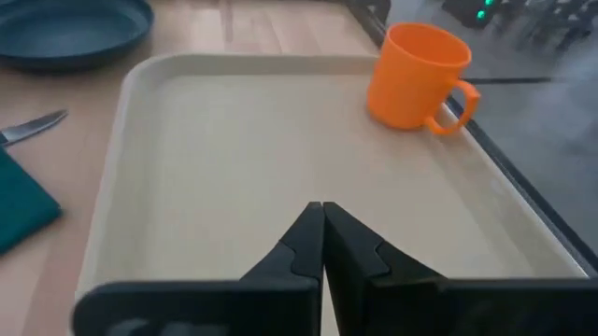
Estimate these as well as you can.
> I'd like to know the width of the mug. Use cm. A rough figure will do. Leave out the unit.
10
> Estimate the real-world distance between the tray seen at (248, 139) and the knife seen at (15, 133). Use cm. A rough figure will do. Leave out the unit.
20
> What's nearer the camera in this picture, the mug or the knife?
knife
